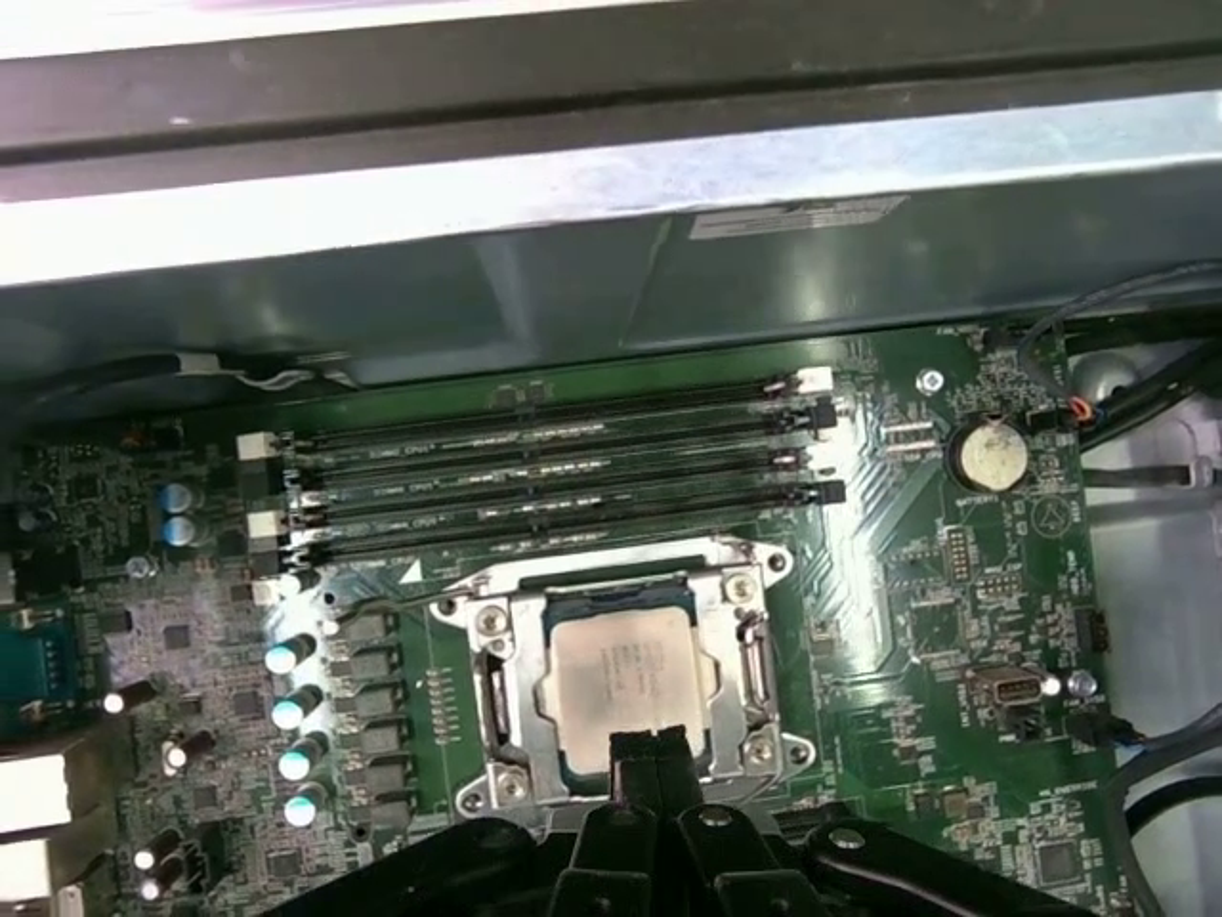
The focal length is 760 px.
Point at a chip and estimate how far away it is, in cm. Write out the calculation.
Location: (625, 669)
Edge pixels: (544, 704), (713, 673)
Span in the image = √((713 − 544)² + (704 − 673)²) = 172 px
True span ≈ 4.7 cm
Distance = focal length × true span ÷ span in the image = 760 × 4.7 ÷ 172 = 20.8 cm
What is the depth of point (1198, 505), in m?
0.241
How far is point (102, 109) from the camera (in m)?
0.063
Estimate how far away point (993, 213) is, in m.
0.119
